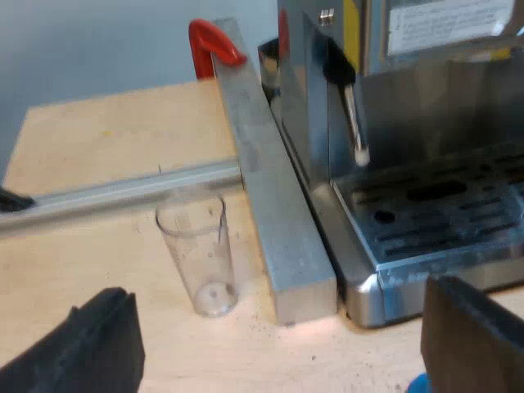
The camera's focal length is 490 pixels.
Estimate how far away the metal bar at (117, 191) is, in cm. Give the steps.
Real span ≈ 2.8 cm
Opposite edges: (116, 182), (121, 208)
Span in pixels = √((121 − 116)² + (208 − 182)²) = 26 px
Distance = focal length × real span ÷ span in pixels = 490 × 2.8 ÷ 26 = 52.8 cm
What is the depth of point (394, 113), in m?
0.425
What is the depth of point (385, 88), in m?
0.408
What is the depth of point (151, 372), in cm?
39.1
